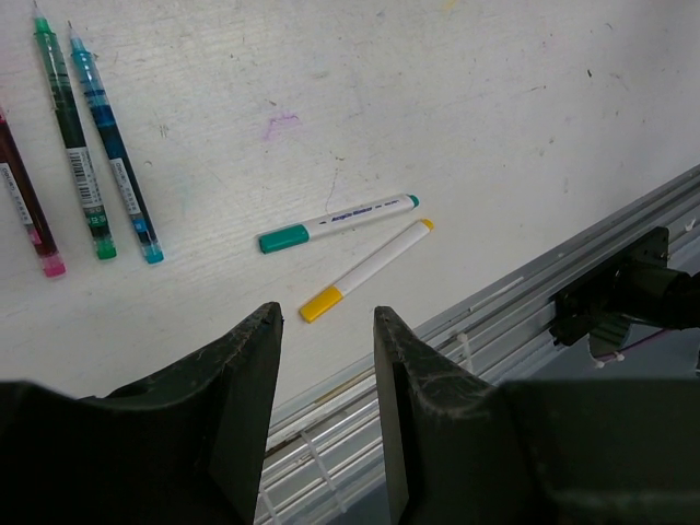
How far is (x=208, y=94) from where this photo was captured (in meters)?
0.241

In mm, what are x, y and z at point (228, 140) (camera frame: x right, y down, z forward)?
(-67, -74, 252)

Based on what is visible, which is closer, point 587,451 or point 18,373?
point 587,451

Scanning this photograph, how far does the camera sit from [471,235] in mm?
369

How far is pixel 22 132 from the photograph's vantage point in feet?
0.671

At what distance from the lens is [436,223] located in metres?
0.347

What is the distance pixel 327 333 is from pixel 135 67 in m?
0.207

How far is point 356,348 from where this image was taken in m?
0.338

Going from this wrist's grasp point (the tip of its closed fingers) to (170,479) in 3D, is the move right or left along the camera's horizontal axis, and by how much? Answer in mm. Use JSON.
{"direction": "left", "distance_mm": 19}

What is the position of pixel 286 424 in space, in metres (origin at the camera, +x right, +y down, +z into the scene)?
(-0.043, 0.121, 0.327)

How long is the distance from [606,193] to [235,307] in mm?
404

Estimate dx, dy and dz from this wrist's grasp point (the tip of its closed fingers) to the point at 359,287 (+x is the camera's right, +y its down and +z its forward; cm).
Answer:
(1.8, -0.1, 17.5)

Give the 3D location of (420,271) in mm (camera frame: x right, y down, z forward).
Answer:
(64, 4, 351)

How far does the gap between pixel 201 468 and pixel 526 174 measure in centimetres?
38.5

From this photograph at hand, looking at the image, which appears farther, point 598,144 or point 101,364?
point 598,144

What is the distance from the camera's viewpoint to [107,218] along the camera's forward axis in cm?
23.2

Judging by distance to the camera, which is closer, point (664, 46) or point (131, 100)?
point (131, 100)

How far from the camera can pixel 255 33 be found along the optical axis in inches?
9.64

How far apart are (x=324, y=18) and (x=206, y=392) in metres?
0.256

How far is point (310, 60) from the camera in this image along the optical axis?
264mm

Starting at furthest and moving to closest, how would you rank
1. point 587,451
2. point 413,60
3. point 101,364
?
point 413,60
point 101,364
point 587,451

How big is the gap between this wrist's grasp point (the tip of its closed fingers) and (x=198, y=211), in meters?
0.141

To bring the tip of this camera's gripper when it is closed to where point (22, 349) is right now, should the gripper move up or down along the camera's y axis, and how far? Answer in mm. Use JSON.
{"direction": "down", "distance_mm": 28}

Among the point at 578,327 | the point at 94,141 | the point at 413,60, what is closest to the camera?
the point at 94,141

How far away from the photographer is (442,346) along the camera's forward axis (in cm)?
39.2

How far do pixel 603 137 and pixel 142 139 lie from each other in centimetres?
42.2

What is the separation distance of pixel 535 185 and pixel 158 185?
322 mm
